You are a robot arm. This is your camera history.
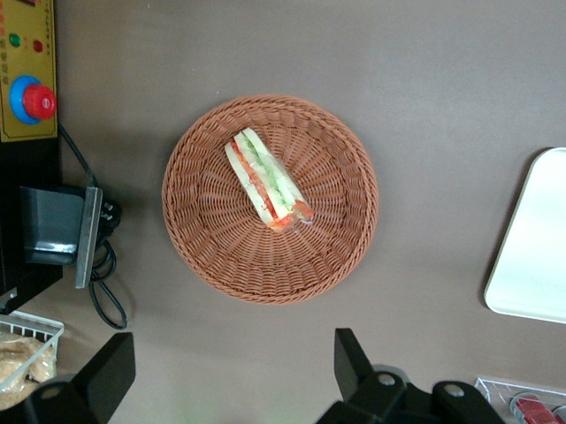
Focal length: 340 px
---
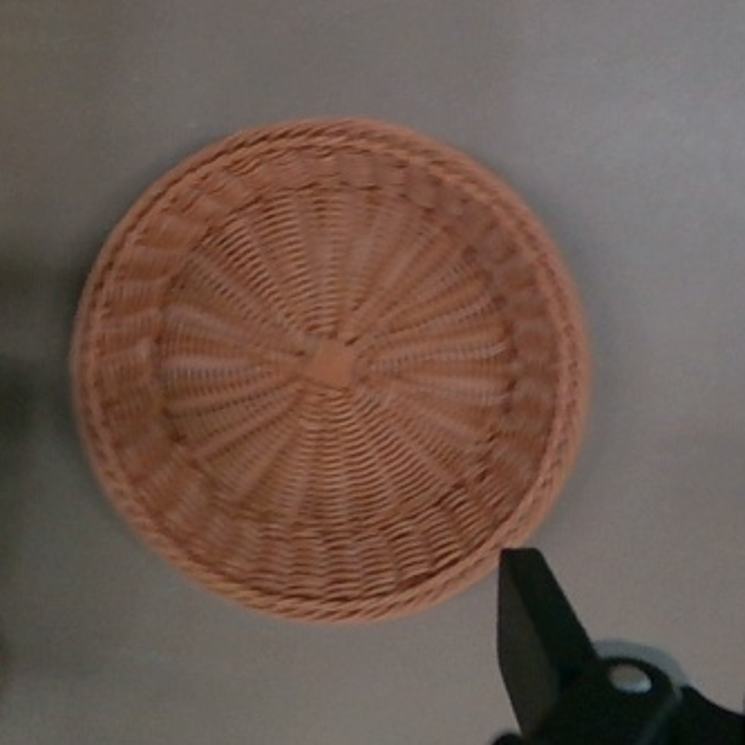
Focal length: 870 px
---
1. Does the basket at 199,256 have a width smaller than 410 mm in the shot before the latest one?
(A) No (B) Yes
(B) Yes
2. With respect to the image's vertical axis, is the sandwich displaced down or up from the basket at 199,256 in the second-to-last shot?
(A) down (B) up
(B) up
